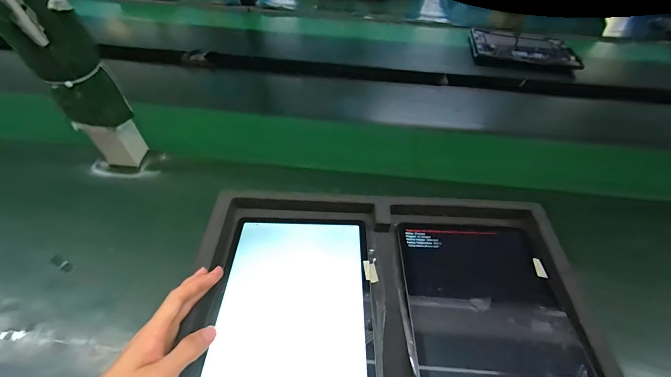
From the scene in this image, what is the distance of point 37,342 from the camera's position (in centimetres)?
30.3

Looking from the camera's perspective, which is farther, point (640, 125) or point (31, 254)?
point (640, 125)

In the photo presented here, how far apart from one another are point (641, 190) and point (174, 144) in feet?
2.37

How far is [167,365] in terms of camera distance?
233 millimetres

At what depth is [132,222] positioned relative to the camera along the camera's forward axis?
1.308 feet

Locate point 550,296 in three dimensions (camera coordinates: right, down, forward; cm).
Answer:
(23.7, 11.9, 32.0)

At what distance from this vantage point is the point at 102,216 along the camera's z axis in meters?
0.40

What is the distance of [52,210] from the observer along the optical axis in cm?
39.6

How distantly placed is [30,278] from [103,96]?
23.3 cm

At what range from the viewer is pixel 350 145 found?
22.43 inches

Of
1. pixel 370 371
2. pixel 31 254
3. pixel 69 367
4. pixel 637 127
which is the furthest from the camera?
pixel 637 127

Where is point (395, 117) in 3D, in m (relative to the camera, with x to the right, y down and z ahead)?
(0.129, -0.154, 0.628)

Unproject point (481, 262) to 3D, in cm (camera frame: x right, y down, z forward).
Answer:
(19.7, 10.0, 39.3)

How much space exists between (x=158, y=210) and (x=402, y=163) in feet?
1.34

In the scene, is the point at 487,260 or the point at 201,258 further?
the point at 487,260

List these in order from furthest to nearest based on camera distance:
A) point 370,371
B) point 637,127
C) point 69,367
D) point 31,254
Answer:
point 637,127 → point 31,254 → point 69,367 → point 370,371

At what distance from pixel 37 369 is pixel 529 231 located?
0.56 m

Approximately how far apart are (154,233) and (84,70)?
211 mm

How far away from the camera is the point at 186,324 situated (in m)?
0.28

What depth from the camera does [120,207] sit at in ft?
1.34

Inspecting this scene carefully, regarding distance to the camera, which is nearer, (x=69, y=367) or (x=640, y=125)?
(x=69, y=367)

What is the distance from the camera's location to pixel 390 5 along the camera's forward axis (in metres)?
0.98

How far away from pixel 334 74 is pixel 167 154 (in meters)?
0.46
